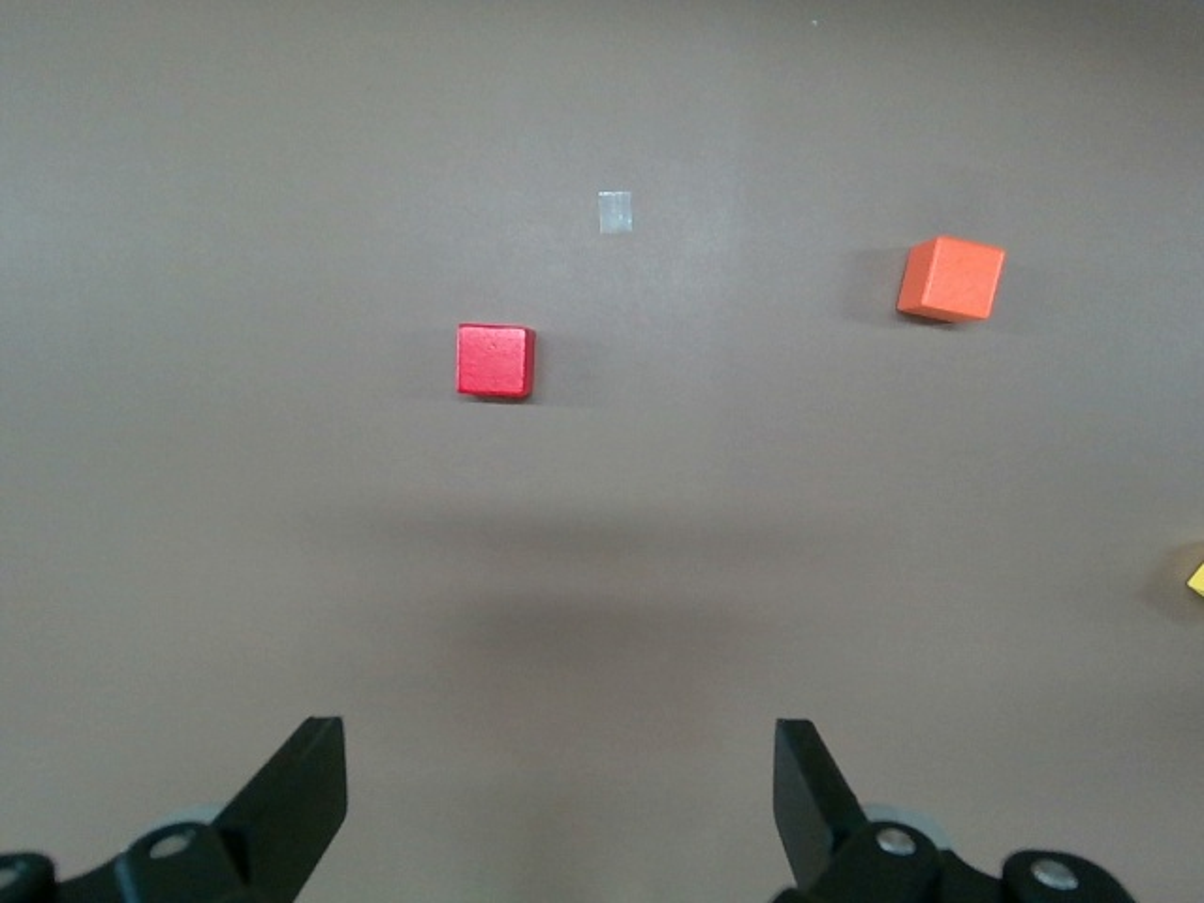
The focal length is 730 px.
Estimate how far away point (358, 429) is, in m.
0.566
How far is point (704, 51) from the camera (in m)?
0.524
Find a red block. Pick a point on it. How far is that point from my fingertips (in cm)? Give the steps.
Where the fingertips would meet: pixel (562, 735), depth ≈ 16.4 cm
Red block: pixel (495, 356), depth ≈ 51.1 cm
Forward = object depth − fingertip depth = 51.1 − 16.4 = 34.7 cm
Right of the fingertips ≈ -6.8 cm
Down from the fingertips ≈ -13.4 cm
Total distance = √(forward² + right² + down²) = √(34.7² + (-6.8)² + (-13.4)²) = 37.8 cm
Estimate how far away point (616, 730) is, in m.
0.602
